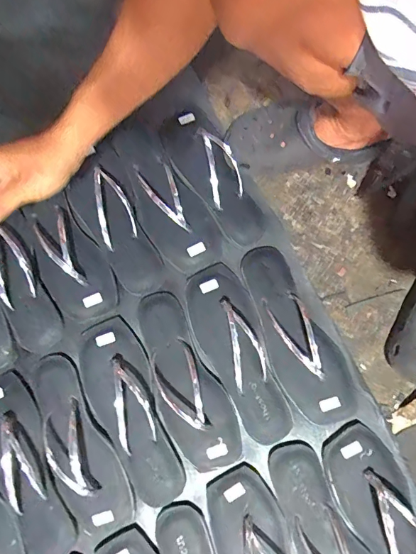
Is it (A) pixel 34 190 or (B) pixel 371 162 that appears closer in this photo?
(A) pixel 34 190

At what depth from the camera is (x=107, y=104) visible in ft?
1.412

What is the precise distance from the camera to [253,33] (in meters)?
0.322

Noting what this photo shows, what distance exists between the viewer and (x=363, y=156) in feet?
2.108

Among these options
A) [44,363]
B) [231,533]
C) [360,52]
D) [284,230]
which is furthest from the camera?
[284,230]

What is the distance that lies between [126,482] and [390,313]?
0.428 metres

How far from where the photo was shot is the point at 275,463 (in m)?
0.523

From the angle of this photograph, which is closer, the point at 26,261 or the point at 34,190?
the point at 34,190

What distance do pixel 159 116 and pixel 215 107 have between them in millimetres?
101

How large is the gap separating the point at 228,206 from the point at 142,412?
310 millimetres

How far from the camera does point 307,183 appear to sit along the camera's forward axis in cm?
64.4

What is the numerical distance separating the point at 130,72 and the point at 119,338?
0.327 metres

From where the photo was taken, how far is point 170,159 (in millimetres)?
622

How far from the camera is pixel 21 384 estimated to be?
55.6cm

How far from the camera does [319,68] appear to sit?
1.173ft

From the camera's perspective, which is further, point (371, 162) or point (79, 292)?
point (371, 162)

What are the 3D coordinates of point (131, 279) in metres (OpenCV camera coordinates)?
(-0.108, 0.004, 0.584)

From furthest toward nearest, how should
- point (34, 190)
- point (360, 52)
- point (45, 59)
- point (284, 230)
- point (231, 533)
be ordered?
point (45, 59) > point (284, 230) > point (231, 533) > point (34, 190) > point (360, 52)

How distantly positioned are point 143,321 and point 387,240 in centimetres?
37.9

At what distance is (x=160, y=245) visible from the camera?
0.599m

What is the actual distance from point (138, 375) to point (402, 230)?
0.437 meters

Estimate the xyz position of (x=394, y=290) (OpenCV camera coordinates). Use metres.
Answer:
(0.271, 0.020, 0.598)

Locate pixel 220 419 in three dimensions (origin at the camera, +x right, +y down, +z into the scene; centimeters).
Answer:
(1.6, 18.7, 53.8)
